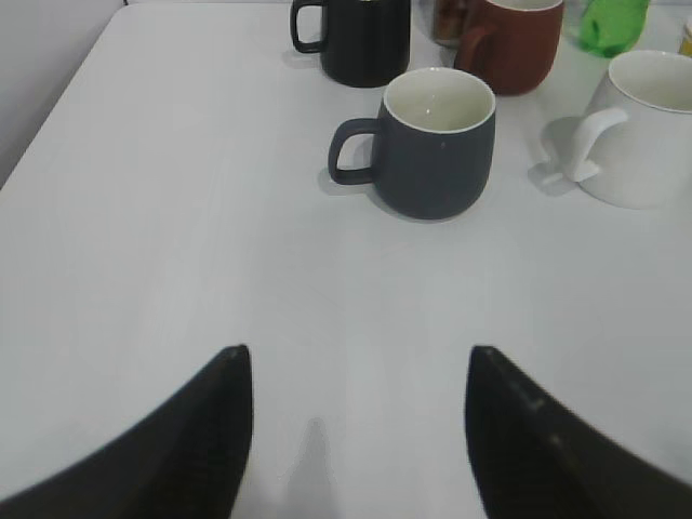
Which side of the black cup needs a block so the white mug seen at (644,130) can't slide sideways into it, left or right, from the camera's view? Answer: right
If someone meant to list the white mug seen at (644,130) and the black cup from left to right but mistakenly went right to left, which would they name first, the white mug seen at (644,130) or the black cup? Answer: the white mug
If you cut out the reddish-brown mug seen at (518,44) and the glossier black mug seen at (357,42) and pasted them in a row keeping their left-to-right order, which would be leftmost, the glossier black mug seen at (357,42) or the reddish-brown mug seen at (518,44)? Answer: the glossier black mug
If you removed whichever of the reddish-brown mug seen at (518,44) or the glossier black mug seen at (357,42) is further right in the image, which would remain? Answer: the glossier black mug
